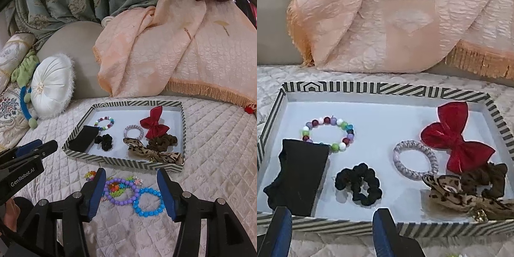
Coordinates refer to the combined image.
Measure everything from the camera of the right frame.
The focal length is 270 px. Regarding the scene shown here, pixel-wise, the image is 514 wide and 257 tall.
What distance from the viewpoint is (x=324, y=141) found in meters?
0.346

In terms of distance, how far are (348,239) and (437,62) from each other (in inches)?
13.79

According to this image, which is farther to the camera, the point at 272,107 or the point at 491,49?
the point at 491,49

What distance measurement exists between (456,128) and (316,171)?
0.191m

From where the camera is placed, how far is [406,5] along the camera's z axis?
0.433 meters

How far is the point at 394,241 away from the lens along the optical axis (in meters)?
0.092

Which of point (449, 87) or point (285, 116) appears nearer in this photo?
point (285, 116)

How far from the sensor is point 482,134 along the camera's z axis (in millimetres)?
392

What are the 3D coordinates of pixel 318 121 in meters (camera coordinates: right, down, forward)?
(-0.092, -0.010, 0.366)

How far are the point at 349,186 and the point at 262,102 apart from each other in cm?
21.8

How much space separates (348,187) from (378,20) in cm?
30.7

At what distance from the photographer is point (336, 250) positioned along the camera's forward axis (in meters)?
0.242

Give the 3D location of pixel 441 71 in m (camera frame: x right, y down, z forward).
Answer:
(0.110, -0.109, 0.508)

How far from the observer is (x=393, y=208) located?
0.930 ft

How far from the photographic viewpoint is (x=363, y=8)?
450 millimetres

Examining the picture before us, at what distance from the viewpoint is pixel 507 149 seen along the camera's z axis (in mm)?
348
